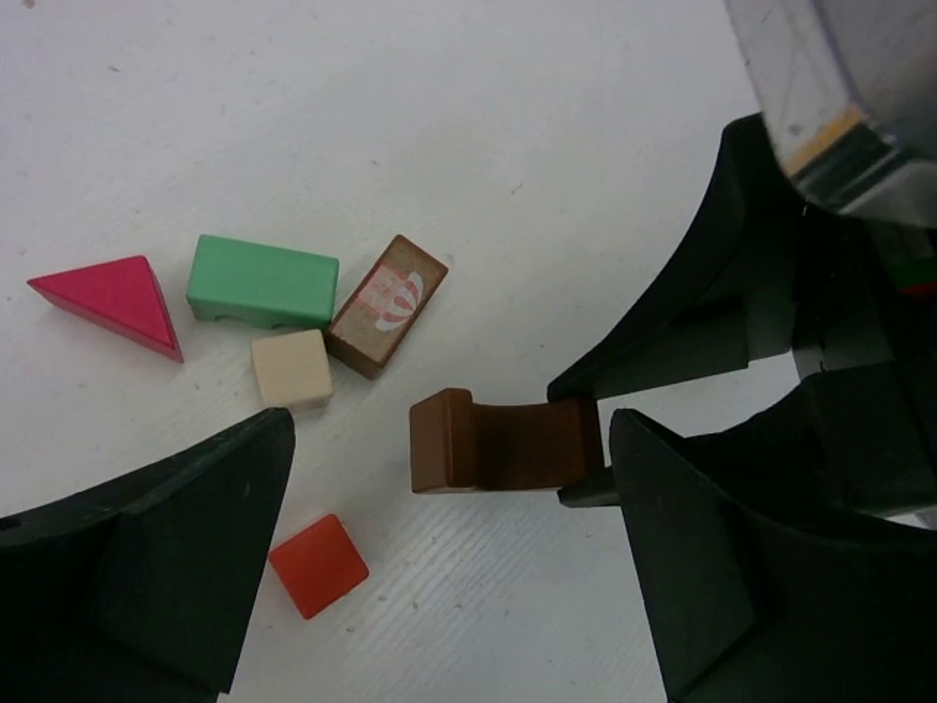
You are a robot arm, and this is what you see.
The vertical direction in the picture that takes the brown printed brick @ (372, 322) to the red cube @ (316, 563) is down.
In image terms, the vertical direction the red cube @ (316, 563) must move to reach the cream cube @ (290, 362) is up.
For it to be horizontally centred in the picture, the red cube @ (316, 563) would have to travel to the right.
